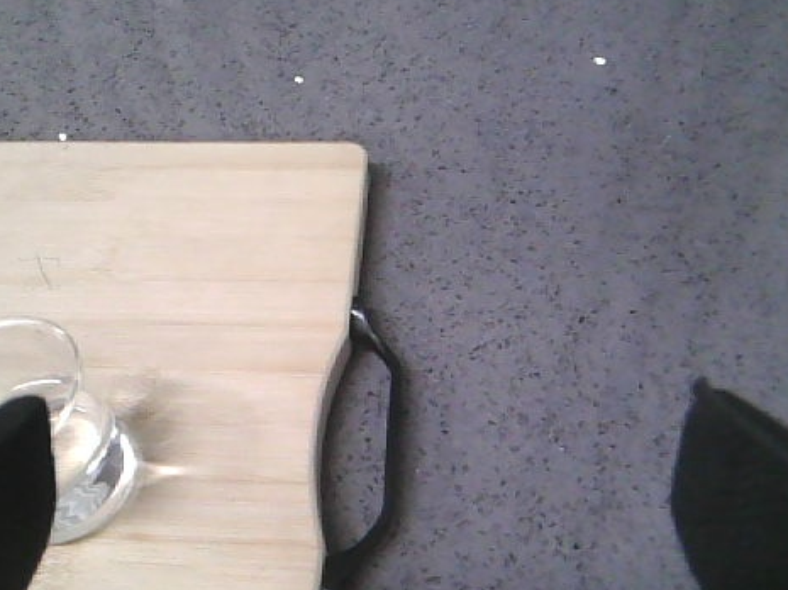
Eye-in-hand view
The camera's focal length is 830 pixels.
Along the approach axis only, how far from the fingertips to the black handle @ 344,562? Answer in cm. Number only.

10.6

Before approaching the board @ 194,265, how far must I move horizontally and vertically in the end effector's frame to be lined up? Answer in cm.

left by 7.1, then down by 5.9

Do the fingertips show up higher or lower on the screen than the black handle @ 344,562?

higher

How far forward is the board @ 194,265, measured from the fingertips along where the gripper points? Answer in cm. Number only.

20.6

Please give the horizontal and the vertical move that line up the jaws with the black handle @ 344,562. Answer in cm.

left by 1.0, then down by 11.6

